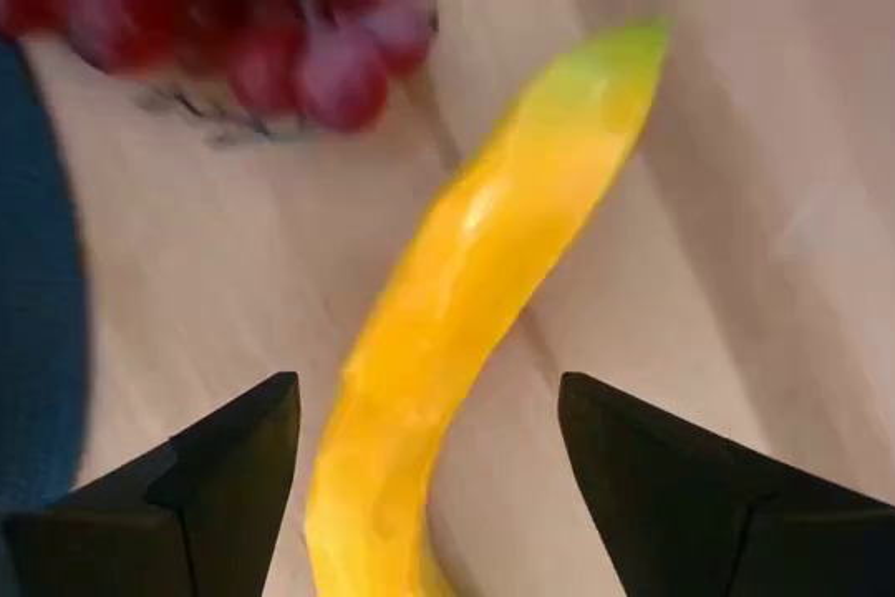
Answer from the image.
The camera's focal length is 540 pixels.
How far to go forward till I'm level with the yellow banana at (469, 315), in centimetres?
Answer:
~1.3 centimetres.
